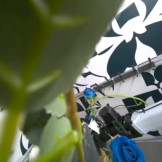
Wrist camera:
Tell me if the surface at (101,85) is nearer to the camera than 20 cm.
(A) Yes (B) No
(B) No
